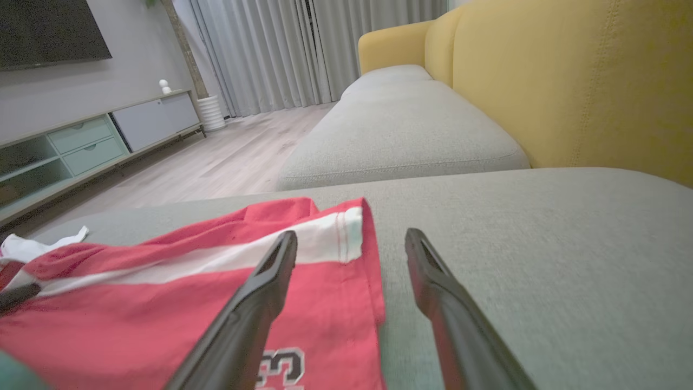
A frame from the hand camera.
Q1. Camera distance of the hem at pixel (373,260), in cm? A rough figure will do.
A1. Around 19 cm.

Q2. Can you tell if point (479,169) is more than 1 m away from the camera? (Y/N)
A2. N.

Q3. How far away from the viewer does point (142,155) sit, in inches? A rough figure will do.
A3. Around 104 in.

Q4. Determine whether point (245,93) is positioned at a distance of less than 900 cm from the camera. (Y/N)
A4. Y.

